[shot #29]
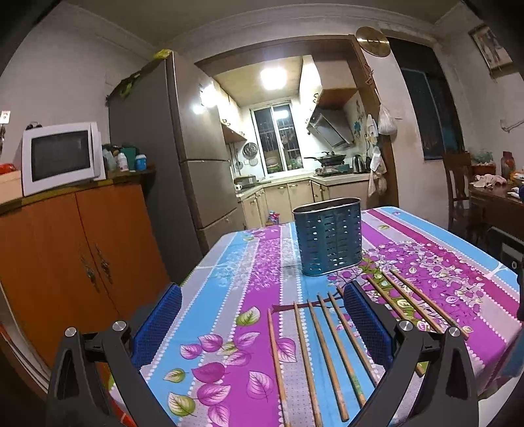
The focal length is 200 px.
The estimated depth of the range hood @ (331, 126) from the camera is 2.18 m.
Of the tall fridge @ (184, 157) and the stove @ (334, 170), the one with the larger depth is the stove.
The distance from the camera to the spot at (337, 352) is 0.22 m.
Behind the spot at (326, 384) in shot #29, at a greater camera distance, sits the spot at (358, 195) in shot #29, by 1.57 m.
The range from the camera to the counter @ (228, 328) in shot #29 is 0.31 m.
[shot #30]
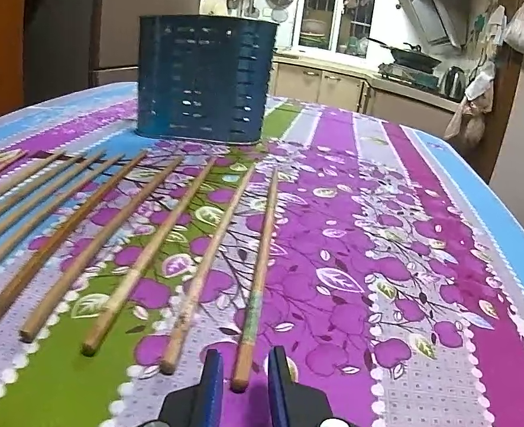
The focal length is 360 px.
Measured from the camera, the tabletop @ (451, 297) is 0.20 m away.
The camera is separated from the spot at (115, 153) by 0.34 m.
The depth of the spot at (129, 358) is 0.13 m.
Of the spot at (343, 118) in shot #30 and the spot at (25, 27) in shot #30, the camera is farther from the spot at (25, 27) in shot #30.
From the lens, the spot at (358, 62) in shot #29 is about 1.20 m away.
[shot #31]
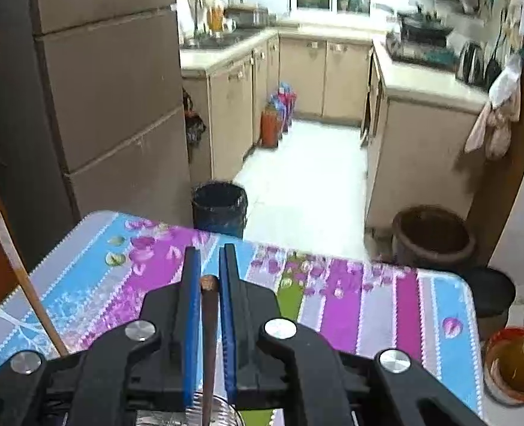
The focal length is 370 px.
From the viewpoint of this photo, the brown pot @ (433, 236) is 1.56 m away.
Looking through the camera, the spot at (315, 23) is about 3.02 m away.
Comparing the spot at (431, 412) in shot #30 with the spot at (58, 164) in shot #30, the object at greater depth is the spot at (58, 164) in shot #30.
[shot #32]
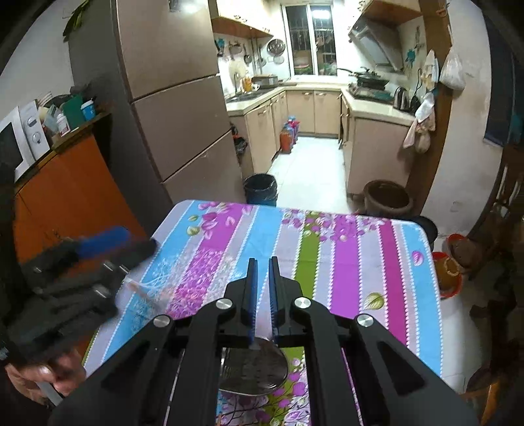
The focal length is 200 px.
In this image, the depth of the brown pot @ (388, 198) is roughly 1.33 m.
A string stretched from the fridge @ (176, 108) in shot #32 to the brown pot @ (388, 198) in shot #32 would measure 1.50 m.
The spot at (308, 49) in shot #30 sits 3.50 m from the camera.
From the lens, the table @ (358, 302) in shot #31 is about 0.59 m away.
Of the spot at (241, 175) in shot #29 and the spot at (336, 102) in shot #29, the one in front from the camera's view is the spot at (336, 102) in shot #29.
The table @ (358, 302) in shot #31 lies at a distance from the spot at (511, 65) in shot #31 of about 1.13 m.
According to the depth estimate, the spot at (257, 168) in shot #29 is 3.69 m from the camera.
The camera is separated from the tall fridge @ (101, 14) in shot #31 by 0.76 m.
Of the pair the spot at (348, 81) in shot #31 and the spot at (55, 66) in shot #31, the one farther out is the spot at (348, 81) in shot #31.
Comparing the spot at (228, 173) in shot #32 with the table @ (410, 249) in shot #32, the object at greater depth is the spot at (228, 173) in shot #32.
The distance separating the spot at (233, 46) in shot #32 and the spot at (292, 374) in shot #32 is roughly 2.95 m.
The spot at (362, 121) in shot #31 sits 3.03 m from the camera.
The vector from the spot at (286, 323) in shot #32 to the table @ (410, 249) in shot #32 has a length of 0.49 m.
